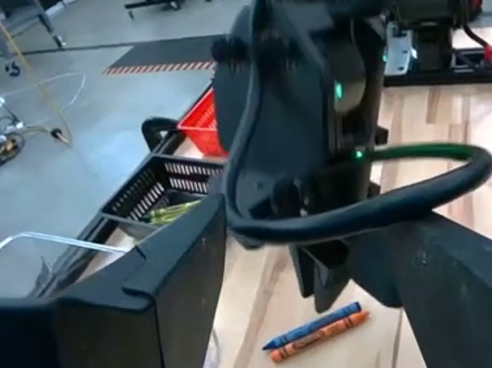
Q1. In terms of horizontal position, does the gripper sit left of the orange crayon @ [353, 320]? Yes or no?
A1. Yes

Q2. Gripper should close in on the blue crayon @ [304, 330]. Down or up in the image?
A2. Down

